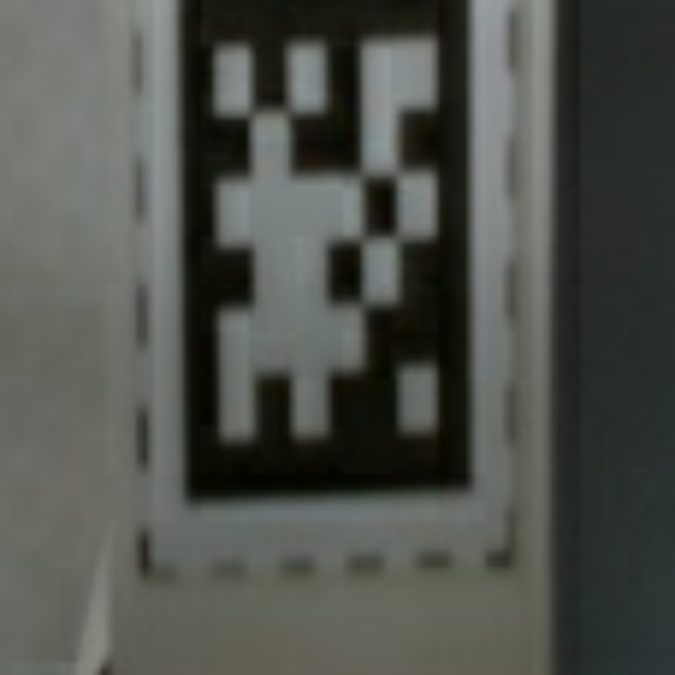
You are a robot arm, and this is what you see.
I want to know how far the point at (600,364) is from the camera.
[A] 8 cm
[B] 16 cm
B
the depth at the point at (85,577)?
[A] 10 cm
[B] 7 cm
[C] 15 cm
C
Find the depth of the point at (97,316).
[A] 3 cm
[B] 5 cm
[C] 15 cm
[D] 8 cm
C
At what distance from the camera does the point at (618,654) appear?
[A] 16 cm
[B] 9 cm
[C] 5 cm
A
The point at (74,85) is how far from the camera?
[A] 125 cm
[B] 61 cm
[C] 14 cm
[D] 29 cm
C
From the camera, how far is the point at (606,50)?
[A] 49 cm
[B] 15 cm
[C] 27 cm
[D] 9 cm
B
